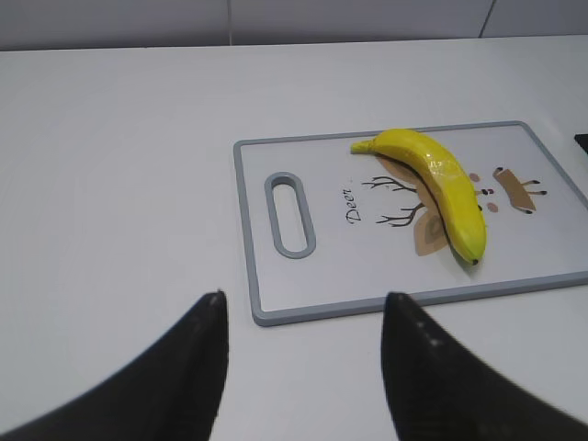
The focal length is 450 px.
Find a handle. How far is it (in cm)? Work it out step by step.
Pixel: (280, 178)
Endpoints: (270, 219), (308, 211)
Apparent span = √((308 - 270)² + (219 - 211)²) = 39 px
Actual span ≈ 3.9 cm
Depth = focal length × actual span / apparent span = 450 × 3.9 / 39 = 45.0 cm
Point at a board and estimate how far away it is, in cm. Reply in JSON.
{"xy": [372, 230], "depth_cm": 43.5}
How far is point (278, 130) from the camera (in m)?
0.535
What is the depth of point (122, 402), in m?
0.070
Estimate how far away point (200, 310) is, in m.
0.105
